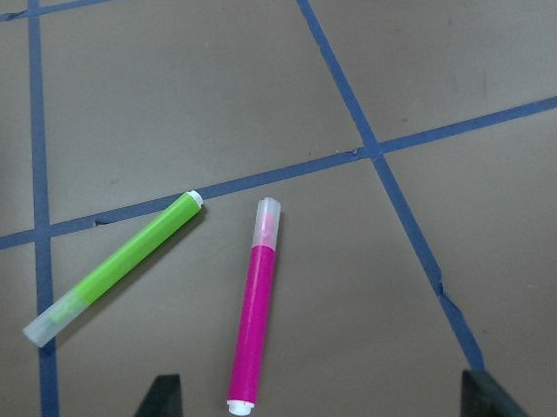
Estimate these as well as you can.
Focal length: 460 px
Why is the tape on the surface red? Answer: The tape is actually blue, not red.
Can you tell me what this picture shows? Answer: Two brightly coloured marker-like sticks, one green and one pink, lie on a grey surface crossed by strips of blue tape.
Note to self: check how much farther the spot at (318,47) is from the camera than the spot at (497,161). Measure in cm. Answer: It's 6.5 centimetres deeper.
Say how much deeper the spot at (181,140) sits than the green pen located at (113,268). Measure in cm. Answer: Something like 6.4 centimetres.
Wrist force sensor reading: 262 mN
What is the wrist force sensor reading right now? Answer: The wrist force sensor reads 262 mN.
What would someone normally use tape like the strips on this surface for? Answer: Tape like this is normally used for marking out areas or sticking things down.
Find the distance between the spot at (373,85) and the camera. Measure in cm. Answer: 37.1 centimetres from the camera.
